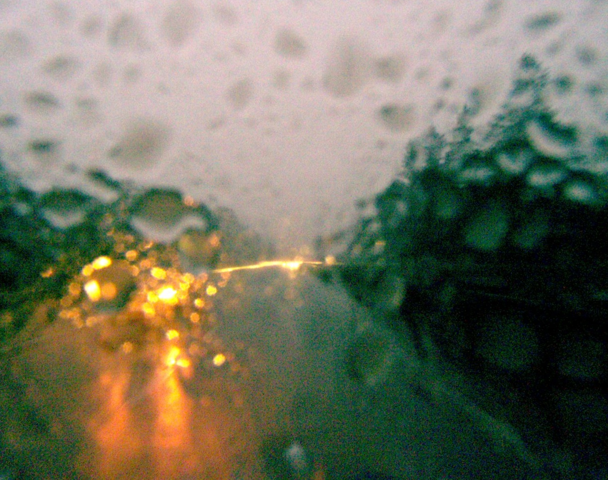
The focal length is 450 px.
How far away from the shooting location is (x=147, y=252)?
1091cm

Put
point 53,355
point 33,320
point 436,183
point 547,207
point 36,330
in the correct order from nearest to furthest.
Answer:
point 53,355 → point 36,330 → point 33,320 → point 547,207 → point 436,183

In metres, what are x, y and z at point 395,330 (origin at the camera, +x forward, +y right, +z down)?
(10.15, 2.08, 2.08)

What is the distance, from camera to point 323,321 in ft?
38.7

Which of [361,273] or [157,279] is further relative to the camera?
[361,273]

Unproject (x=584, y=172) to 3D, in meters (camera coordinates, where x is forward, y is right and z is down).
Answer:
(54.22, 32.73, -7.73)

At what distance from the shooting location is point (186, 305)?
1185 cm

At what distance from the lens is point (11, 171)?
60895mm

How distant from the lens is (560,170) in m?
53.5

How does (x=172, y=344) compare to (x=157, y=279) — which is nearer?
(x=172, y=344)

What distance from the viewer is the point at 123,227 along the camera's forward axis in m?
10.7

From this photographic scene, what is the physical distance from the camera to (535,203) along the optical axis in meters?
56.7

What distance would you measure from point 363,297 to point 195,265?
5755 cm

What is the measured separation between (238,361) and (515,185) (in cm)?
5870

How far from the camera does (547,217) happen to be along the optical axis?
5821 centimetres

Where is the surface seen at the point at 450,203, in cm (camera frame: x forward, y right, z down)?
(7720, 2459, -591)

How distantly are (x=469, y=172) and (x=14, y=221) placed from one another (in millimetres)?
69548

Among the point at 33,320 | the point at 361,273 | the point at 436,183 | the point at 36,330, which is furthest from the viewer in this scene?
the point at 436,183

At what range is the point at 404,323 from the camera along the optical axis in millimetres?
10852

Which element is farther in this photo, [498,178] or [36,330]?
[498,178]

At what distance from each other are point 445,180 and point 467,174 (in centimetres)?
382

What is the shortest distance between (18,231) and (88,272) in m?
32.2

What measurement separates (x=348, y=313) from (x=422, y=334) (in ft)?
13.4
